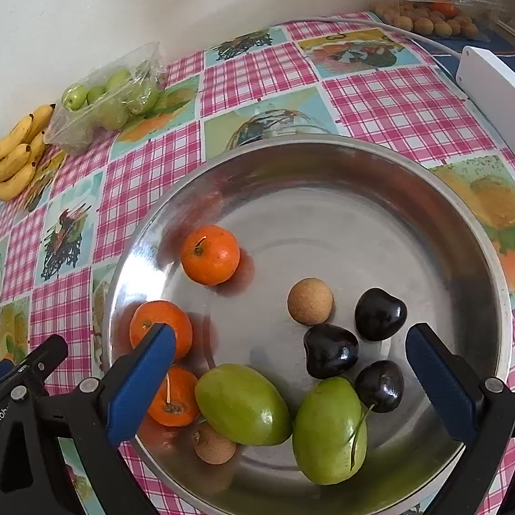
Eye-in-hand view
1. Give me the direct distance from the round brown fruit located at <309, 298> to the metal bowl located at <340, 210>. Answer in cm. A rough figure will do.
7 cm
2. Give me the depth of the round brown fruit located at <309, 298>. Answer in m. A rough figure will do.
0.14 m
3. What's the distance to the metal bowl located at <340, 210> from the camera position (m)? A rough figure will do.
0.18 m
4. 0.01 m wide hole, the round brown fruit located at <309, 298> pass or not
No
